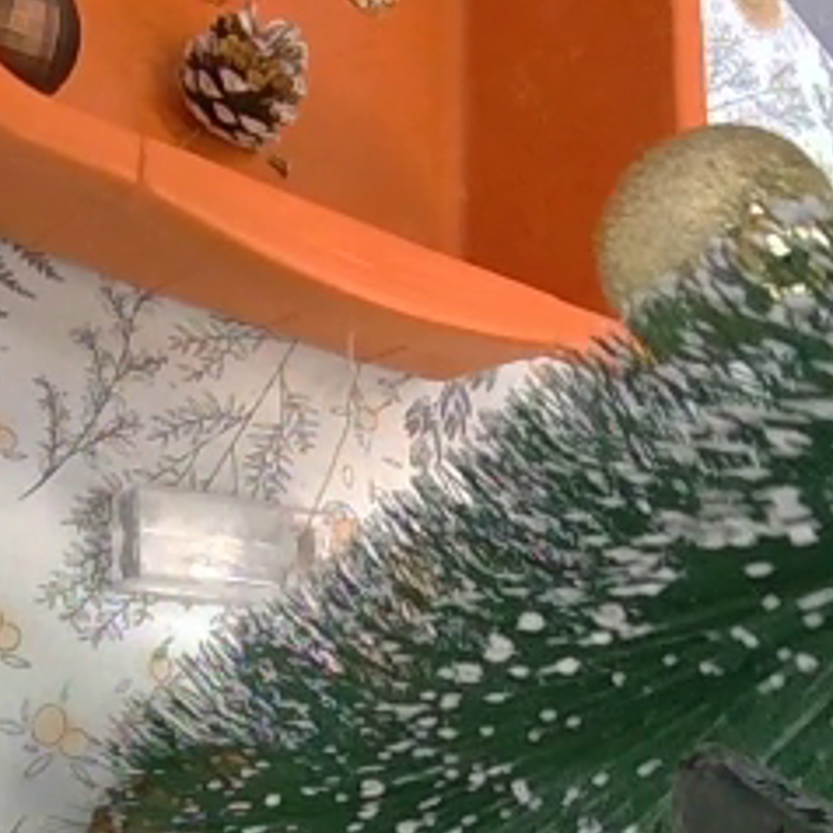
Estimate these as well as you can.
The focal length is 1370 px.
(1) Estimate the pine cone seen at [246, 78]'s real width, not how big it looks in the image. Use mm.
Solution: Around 40 mm, I'd say.
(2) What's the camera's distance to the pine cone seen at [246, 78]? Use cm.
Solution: I'd say 45.5 cm.
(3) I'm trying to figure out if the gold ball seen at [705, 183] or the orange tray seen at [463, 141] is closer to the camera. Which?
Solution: The gold ball, it seems.
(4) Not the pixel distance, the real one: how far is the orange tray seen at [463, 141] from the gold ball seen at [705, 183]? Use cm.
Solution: They're about 36.3 cm apart.
